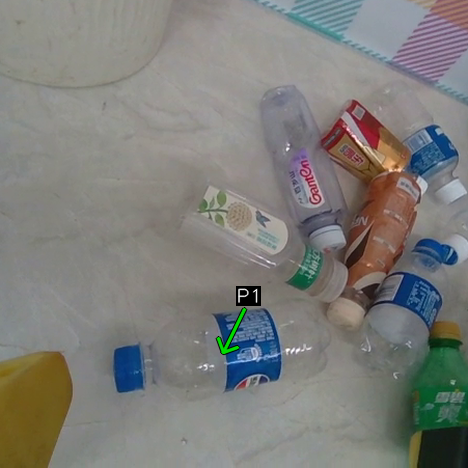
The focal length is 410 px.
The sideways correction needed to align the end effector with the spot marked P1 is 32 mm to the left.
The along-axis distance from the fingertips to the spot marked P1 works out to 143 mm.
